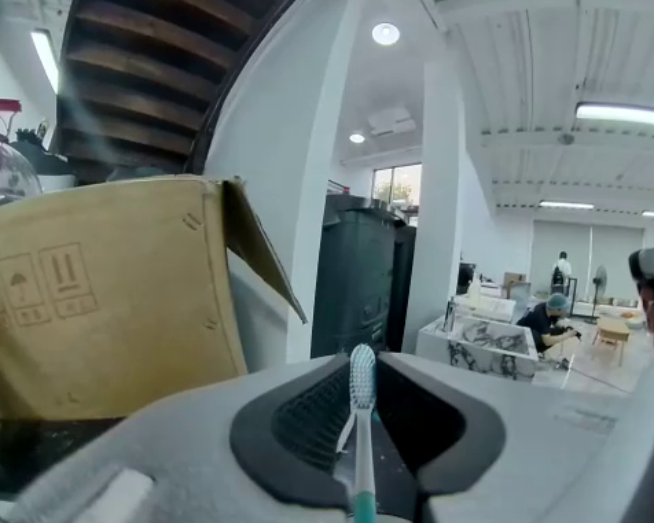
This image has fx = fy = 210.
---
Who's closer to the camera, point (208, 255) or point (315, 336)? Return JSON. {"estimate": "point (208, 255)"}
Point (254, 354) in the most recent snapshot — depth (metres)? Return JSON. {"estimate_m": 0.782}
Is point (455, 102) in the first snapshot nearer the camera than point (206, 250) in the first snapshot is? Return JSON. {"estimate": false}
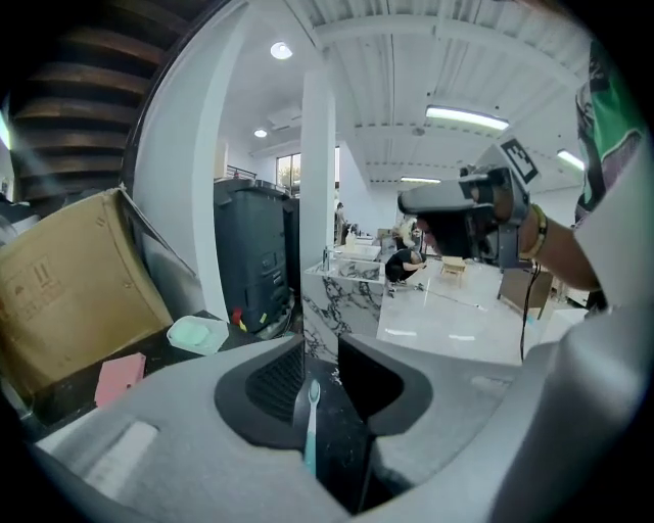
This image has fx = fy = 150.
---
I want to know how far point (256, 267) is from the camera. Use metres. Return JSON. {"estimate_m": 0.855}
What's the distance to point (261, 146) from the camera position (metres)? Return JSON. {"estimate_m": 5.477}
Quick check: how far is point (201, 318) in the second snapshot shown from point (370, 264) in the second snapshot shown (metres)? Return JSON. {"estimate_m": 1.083}
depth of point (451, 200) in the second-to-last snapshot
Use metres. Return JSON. {"estimate_m": 1.016}
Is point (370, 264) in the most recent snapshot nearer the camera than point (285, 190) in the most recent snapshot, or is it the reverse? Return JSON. {"estimate": "point (285, 190) in the most recent snapshot"}
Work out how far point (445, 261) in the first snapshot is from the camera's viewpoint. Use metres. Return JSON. {"estimate_m": 1.043}
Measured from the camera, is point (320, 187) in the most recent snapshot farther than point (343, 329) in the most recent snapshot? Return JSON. {"estimate": true}
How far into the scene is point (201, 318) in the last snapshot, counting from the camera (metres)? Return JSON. {"estimate_m": 0.277}
